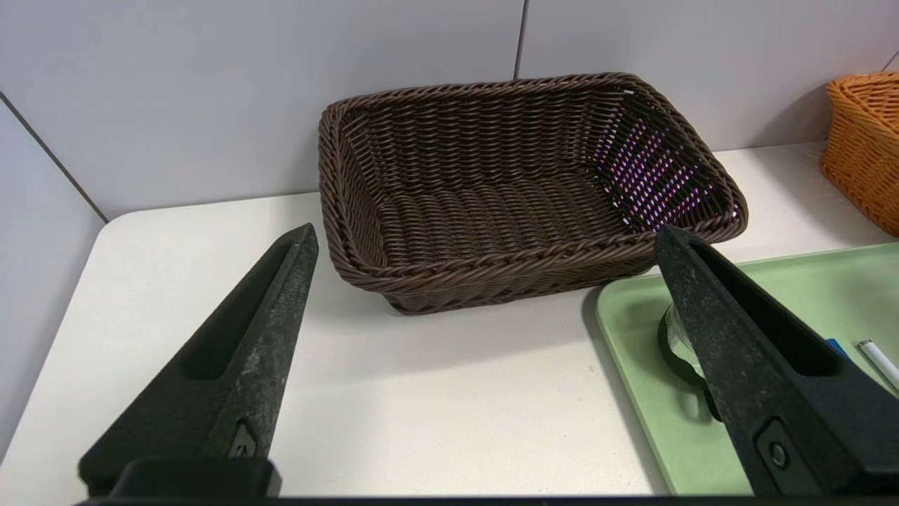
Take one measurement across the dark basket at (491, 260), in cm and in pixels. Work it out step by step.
Actual size: about 30.1 cm
Edge pixels: (322, 214), (717, 159)
Apparent size = sqrt((717 - 322)^2 + (214 - 159)^2) = 399 px
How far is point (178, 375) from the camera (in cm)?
7.3
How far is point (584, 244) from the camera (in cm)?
29.4
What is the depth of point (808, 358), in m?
0.08
